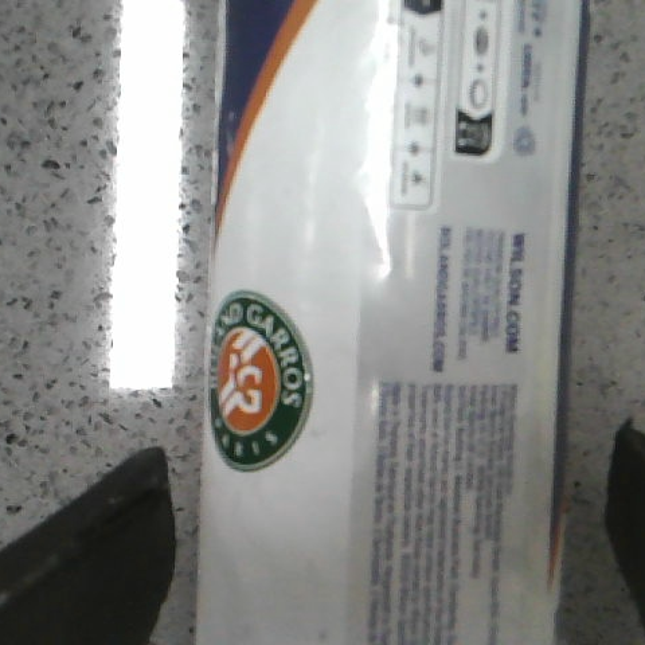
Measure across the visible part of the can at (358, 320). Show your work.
Actual size ≈ 6.3 cm
Edge pixels: (208, 313), (568, 331)
Size in pixels = sqrt((568 - 208)^2 + (331 - 313)^2) = 360 px
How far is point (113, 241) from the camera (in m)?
0.17
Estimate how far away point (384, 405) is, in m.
0.10
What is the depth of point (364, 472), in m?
0.10
